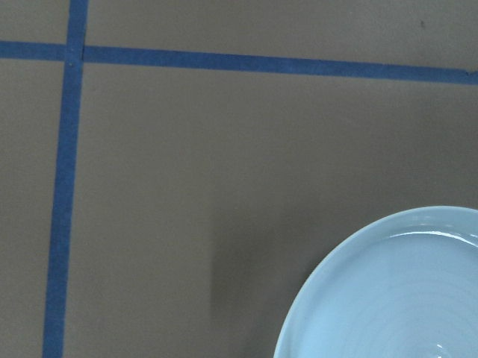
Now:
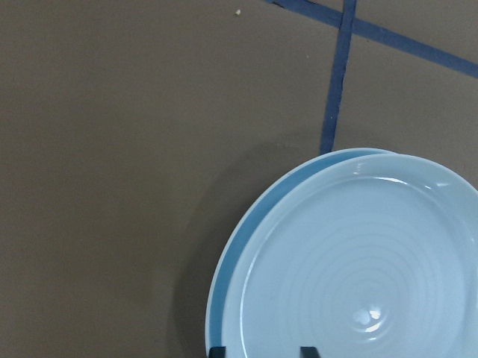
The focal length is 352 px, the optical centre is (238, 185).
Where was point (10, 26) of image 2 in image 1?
[461, 155]
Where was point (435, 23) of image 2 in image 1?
out of view
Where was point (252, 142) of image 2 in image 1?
out of view
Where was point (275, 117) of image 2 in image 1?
out of view
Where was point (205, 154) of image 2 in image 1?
out of view
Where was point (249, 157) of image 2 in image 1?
out of view
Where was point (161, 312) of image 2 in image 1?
out of view
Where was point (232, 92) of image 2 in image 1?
out of view
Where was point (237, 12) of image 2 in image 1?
out of view
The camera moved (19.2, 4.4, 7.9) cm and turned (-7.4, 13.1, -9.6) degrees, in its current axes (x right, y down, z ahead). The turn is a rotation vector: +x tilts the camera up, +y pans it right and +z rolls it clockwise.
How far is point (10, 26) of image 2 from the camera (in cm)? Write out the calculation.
Same point in image 1: (461, 155)
Lens distortion: small
Corrected for the turn = (461, 155) rotated by (7.4, -13.1, 9.6) degrees = (368, 142)
Disparity in x = 368 - 10 = 358 px
Pixels from centre = 368 - 238 = 130 px
Depth = (focal length × move right - pixels from centre × move ahead) / disparity = (352 × 19.2 - 130 × 7.9) / 358 = (6758.4 - 1027) / 358 = 5731.4 / 358 = 16.0 cm
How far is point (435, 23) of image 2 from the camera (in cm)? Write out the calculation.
Same point in image 1: out of view, so can't triangulate
Estimated depth ≈ 23.7 cm
